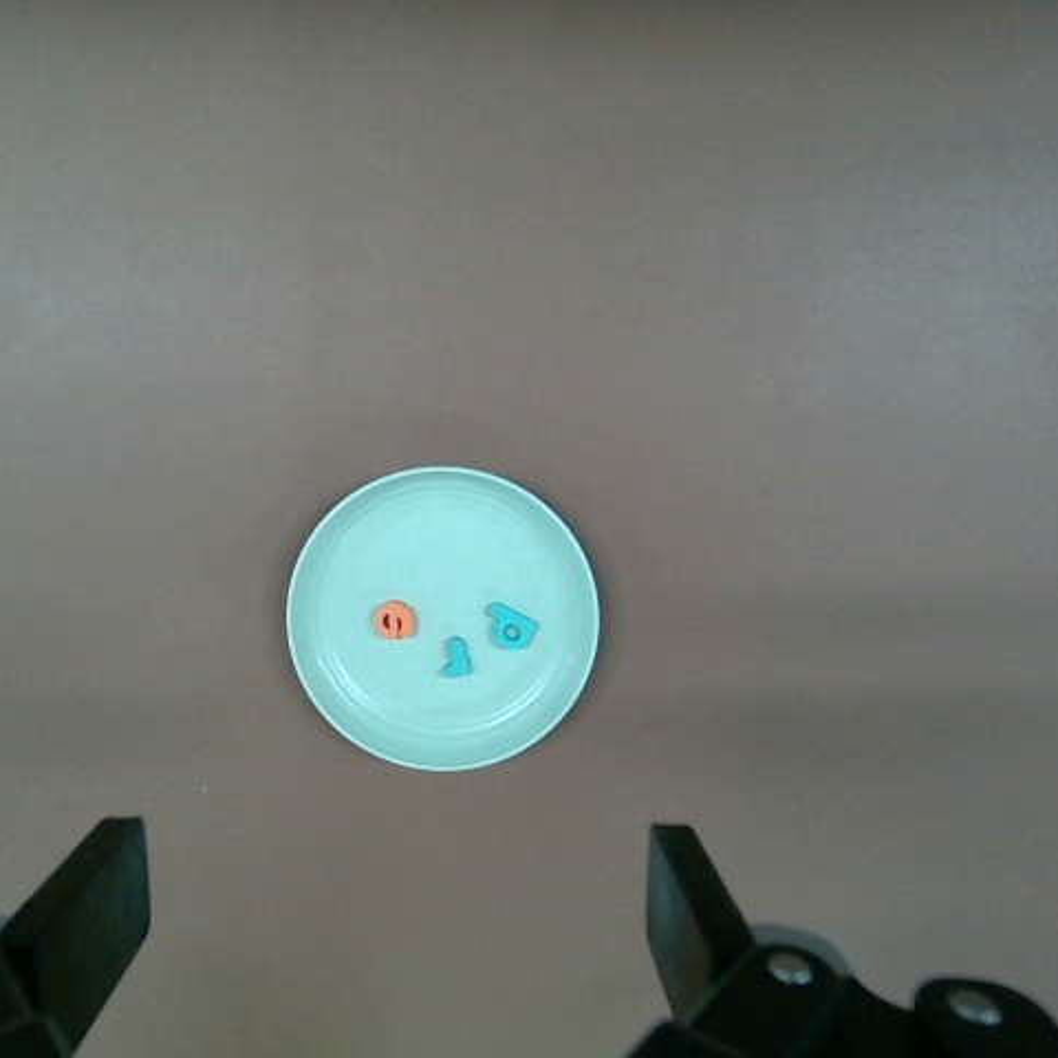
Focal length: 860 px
Is the blue plate at (444,596) more than 30 centimeters in width? Yes or no?
=> No
What is the distance between the camera and the blue plate at (444,596), in centimetres?
=> ~56.0 centimeters
